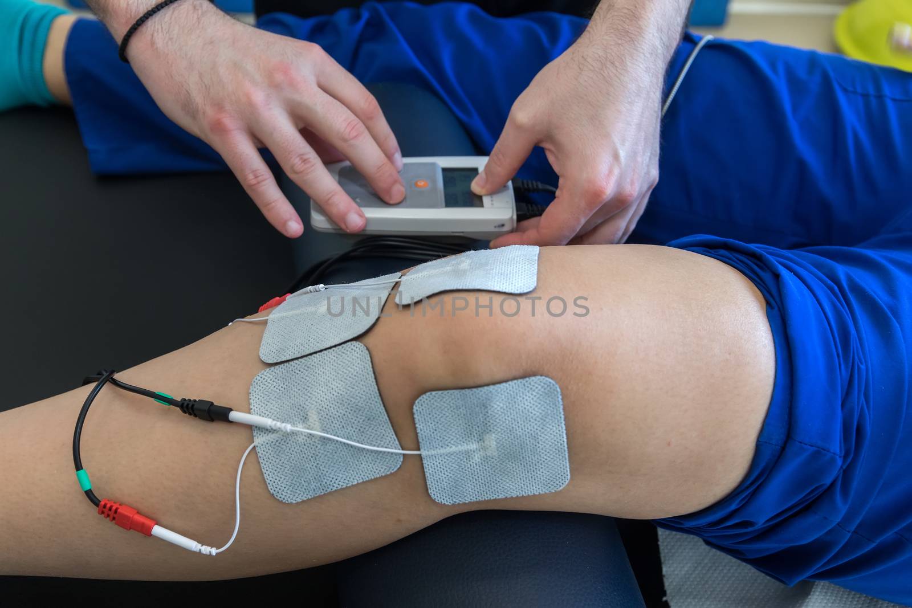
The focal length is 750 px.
Q: Set the gripper width for the electrode pad seen at (328, 411): how wide is it (centimetres)? Leave out the unit.
A: 5.3
Q: distance from camera to the black connector plug seen at (204, 410) (centimetres)? Leave out the unit.
A: 26.9
Q: How long is the red connector plug seen at (126, 517) (centimetres)? Leave out the unit.
A: 2.1
